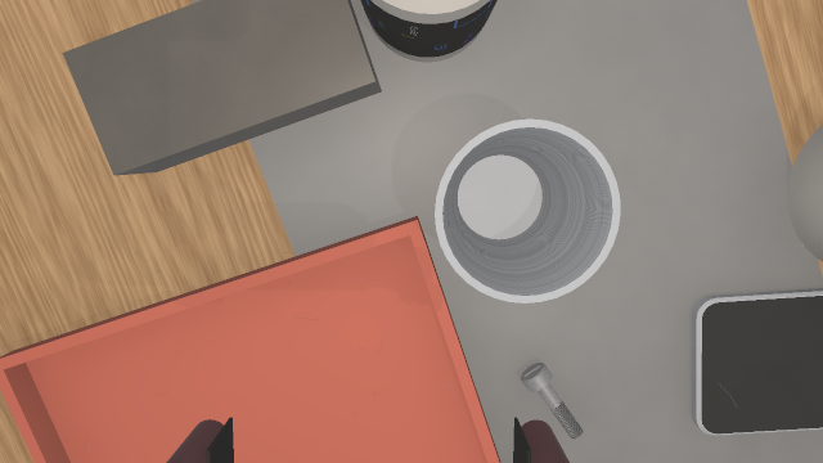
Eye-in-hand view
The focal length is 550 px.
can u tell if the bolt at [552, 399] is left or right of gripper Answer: Right, no doubt.
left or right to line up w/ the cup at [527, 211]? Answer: Right!
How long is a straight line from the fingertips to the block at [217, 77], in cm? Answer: My estimate: 16.5 cm.
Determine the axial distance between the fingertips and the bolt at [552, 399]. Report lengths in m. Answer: 0.120 m forward.
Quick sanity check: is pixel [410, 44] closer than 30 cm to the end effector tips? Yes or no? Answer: Yes.
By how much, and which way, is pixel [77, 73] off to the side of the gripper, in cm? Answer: 13.3 cm to the left, roughly.
